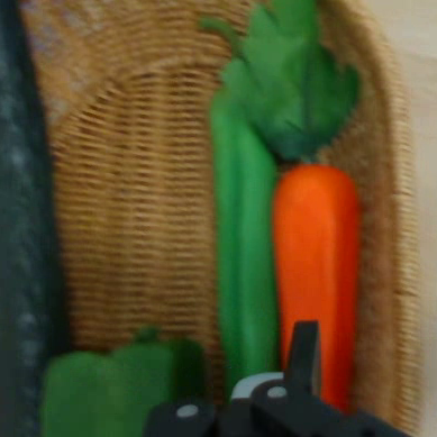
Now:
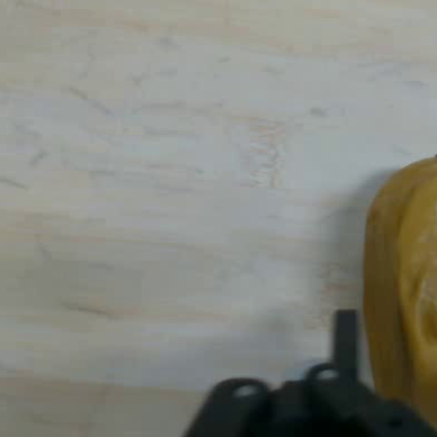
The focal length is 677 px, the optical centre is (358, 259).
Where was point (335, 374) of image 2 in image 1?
on the gripper
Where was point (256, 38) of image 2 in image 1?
out of view
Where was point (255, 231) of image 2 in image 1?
out of view
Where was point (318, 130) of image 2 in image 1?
out of view
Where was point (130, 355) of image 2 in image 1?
out of view
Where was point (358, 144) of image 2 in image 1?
out of view
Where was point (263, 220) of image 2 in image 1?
out of view
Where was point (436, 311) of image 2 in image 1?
out of view
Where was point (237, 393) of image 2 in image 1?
on the gripper
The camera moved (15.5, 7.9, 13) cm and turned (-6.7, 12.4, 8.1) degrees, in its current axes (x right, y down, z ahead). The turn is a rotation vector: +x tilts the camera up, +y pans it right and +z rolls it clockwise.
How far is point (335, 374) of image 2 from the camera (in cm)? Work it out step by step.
Same point in image 1: it moves with the camera, so can't triangulate
Estimated depth ≈ 14.8 cm
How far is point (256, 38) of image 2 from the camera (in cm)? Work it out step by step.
Same point in image 1: out of view, so can't triangulate
Estimated depth ≈ 24.5 cm
